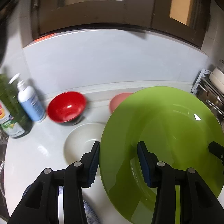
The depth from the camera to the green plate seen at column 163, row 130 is 13.0cm.
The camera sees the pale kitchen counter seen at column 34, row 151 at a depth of 22.9cm.
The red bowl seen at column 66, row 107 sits 31.0cm from the camera.
